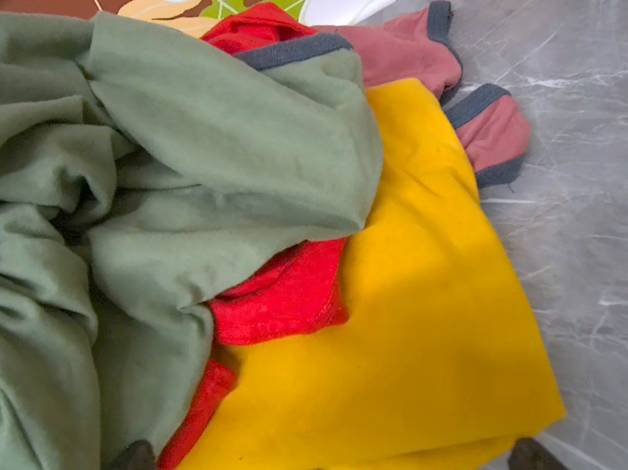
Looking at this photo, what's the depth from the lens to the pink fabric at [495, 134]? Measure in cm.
Roughly 23.5cm from the viewpoint.
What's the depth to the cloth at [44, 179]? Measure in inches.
5.5in, roughly.
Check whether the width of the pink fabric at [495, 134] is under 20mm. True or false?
False
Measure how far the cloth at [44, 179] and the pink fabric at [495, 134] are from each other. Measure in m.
My estimate is 0.231m.
